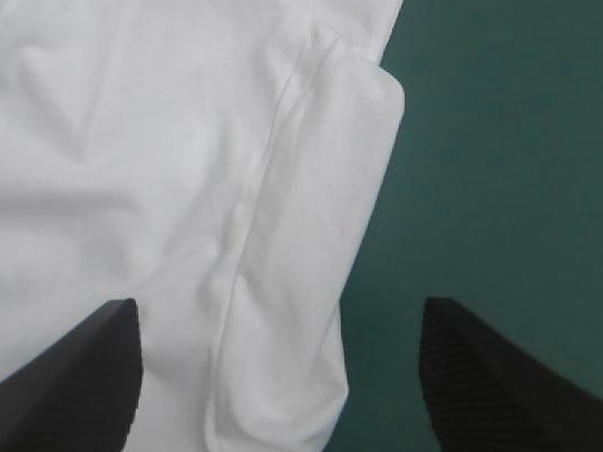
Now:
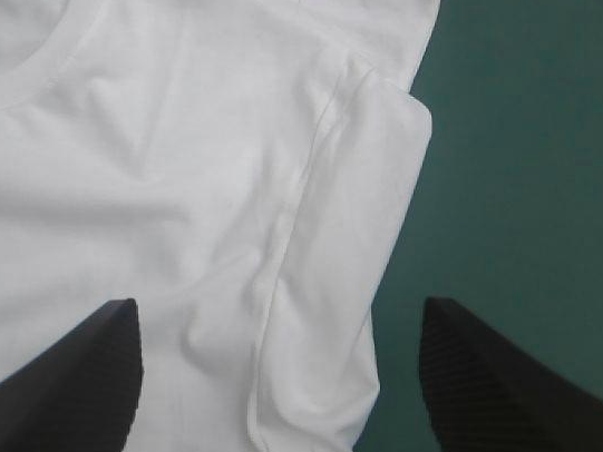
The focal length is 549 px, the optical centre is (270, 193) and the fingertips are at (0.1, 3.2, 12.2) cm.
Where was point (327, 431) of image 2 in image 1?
[291, 441]
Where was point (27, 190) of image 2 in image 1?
out of view
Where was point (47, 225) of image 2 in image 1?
out of view
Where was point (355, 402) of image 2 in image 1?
[321, 407]
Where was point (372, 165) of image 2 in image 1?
[339, 147]
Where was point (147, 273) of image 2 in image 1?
[93, 269]
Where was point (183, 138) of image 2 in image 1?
[129, 116]
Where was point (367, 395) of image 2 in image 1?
[335, 400]
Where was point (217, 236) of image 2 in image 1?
[170, 227]
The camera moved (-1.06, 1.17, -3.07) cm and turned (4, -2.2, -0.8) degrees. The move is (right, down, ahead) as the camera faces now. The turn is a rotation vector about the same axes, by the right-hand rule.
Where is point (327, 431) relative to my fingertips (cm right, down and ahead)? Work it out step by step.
In image 1: (291, 441)
Lens distortion: small
Corrected for the turn = (291, 441) rotated by (-4, 2.2, 0.8) degrees = (309, 490)
Disparity in y = 490 - 431 = 59 px
Pixels from centre = 490 - 193 = 297 px
Depth = (focal length · move down - pixels from centre · move ahead) / disparity = (549 · 1.17 - 297 · (-3.07)) / 59 = (642.33 - (-911.79)) / 59 = 1554.12 / 59 = 26.3 cm
Right of the camera = (x - centre x) · depth / focal length = (327 - 270) · 26.3 / 549 = 2.7 cm
Down from the camera = (y - centre y) · depth / focal length = (431 - 193) · 26.3 / 549 = 11.4 cm
Offset = (right, down, depth) - fingertips = (2.7, 11.4, 26.3) - (0.1, 3.2, 12.2) = (2.6, 8.2, 14.1) cm
Between the fingers? no
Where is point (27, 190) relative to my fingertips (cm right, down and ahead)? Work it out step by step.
In image 1: out of view, so can't triangulate
Depth by eye ≈ 31.9 cm
Right of the camera = (x - centre x) · depth / focal length = (27 - 270) · 31.9 / 549 = -14.1 cm
Down from the camera = (y - centre y) · depth / focal length = (190 - 193) · 31.9 / 549 = -0.2 cm
Offset = (right, down, depth) - fingertips = (-14.1, -0.2, 31.9) - (0.1, 3.2, 12.2) = (-14.2, -3.4, 19.7) cm
Between the fingers? no
